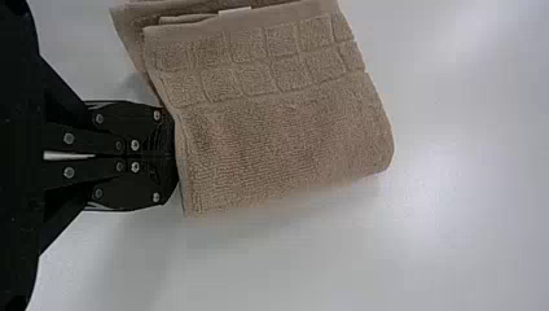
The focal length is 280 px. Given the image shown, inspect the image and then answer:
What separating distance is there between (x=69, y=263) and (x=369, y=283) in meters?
0.215

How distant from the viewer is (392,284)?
0.773 feet

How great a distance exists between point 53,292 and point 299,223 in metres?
0.165

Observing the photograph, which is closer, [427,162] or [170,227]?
[170,227]

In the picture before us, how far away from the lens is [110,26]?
225 millimetres

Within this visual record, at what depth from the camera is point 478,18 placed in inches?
15.81

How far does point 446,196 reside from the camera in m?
0.283

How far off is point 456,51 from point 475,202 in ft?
0.654

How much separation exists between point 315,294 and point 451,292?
0.439ft

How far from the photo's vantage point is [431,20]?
1.202ft

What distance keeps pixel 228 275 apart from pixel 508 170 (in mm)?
333

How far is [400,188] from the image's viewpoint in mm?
268

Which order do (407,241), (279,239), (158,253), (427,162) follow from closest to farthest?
(158,253) < (279,239) < (407,241) < (427,162)

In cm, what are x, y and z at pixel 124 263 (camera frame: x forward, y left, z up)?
(18.0, 9.9, -7.1)

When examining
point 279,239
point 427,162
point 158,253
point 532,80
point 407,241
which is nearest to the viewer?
point 158,253

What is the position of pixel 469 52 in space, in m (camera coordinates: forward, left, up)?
(0.370, -0.253, 0.135)

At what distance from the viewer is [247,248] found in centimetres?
20.9

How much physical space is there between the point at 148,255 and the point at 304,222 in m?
0.117

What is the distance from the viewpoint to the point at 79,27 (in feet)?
0.711

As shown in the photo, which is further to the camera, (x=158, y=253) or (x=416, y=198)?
(x=416, y=198)

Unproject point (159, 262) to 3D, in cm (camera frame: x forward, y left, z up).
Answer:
(18.7, 7.9, -7.2)

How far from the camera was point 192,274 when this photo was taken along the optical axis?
0.192 m

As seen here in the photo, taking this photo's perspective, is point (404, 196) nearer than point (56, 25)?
No
